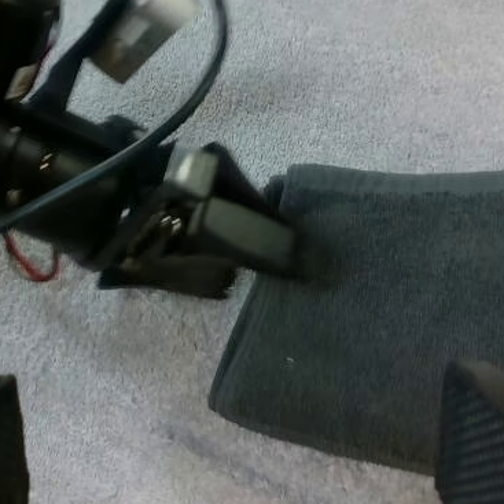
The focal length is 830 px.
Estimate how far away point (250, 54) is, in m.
0.51
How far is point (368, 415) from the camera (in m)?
0.39
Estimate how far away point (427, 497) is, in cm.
37.2
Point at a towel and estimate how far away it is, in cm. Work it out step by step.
Pixel: (416, 305)
Edge pixels: (363, 460), (424, 174)
Apparent span = sqrt((424 - 363)^2 + (460 - 174)^2) = 292 px
True span ≈ 15.1 cm
Distance from the camera = focal length * true span / apparent span = 830 * 15.1 / 292 = 42.9 cm
